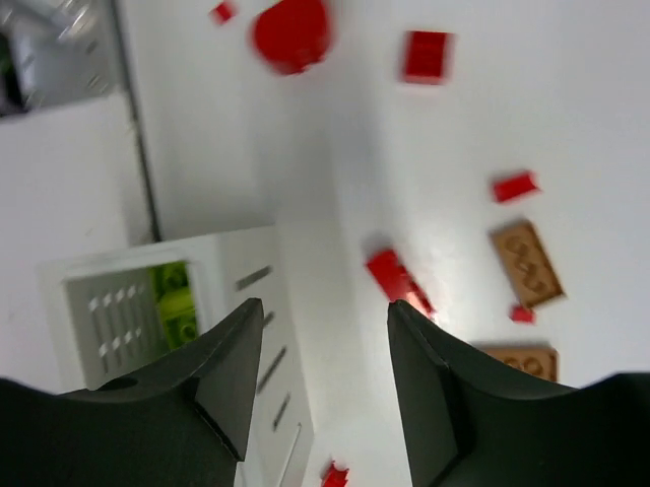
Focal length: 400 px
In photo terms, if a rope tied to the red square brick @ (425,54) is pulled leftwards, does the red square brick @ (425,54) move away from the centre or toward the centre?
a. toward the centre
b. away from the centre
a. toward the centre
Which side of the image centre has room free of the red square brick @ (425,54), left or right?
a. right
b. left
b. left
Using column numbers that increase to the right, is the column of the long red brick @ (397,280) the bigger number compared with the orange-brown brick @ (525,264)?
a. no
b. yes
a. no
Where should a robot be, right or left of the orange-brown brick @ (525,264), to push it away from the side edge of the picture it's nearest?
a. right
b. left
a. right
